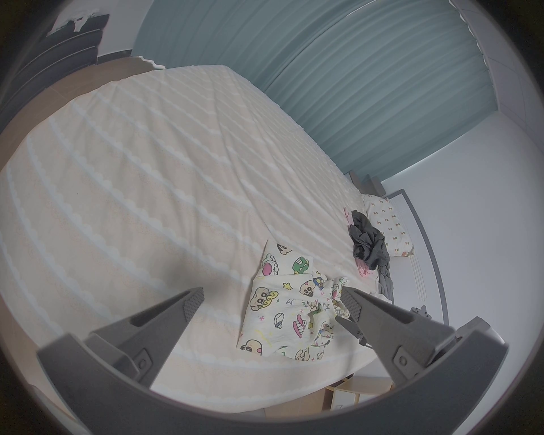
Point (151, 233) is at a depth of 19.3 centimeters.
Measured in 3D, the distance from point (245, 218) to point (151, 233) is 19.0 centimeters.
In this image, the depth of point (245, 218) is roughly 32.6 centimeters.
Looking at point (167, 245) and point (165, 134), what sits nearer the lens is point (167, 245).
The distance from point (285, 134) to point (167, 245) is 76.5 centimeters.
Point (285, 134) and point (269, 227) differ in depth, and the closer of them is point (269, 227).
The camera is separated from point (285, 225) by 41.8 centimeters.
